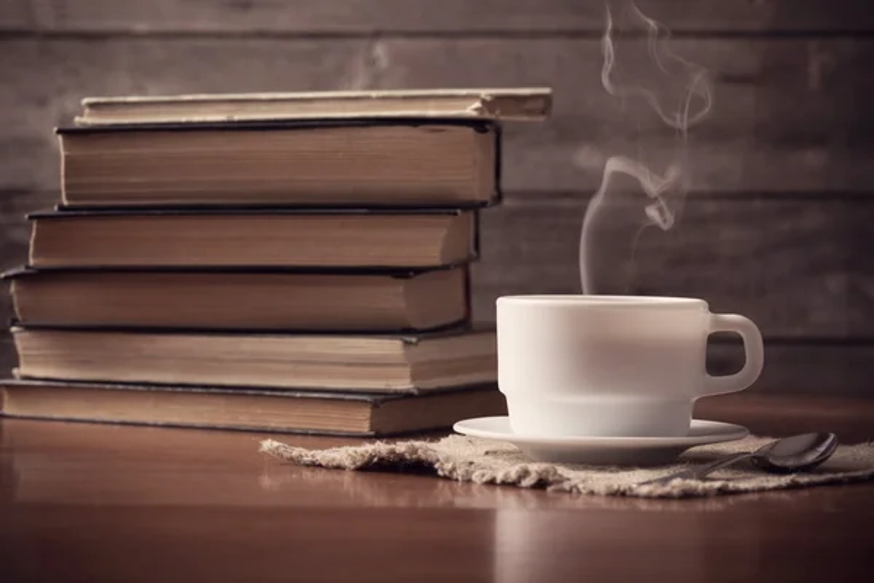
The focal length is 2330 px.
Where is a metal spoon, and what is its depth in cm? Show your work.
Position in the image: (769, 456)
Edges: (637, 484), (836, 443)
Apparent size = sqrt((836 - 637)^2 + (484 - 443)^2) = 203 px
Physical size ≈ 9.0 cm
Distance = focal length * physical size / apparent size = 2330 * 9.0 / 203 = 103.3 cm
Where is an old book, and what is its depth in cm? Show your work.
Position in the image: (261, 357)
Edges: (21, 353), (493, 362)
Apparent size = sqrt((493 - 21)^2 + (362 - 353)^2) = 472 px
Physical size ≈ 25.1 cm
Distance = focal length * physical size / apparent size = 2330 * 25.1 / 472 = 123.9 cm
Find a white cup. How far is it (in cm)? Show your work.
Position in the image: (613, 363)
Edges: (500, 366), (762, 360)
Apparent size = sqrt((762 - 500)^2 + (366 - 360)^2) = 262 px
Physical size ≈ 11.7 cm
Distance = focal length * physical size / apparent size = 2330 * 11.7 / 262 = 104.0 cm
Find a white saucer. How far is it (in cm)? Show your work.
Position in the image: (602, 445)
Edges: (453, 427), (745, 436)
Apparent size = sqrt((745 - 453)^2 + (436 - 427)^2) = 292 px
Physical size ≈ 12.9 cm
Distance = focal length * physical size / apparent size = 2330 * 12.9 / 292 = 102.9 cm
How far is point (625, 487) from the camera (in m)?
0.981
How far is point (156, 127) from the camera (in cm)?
126.8
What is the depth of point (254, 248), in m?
1.250
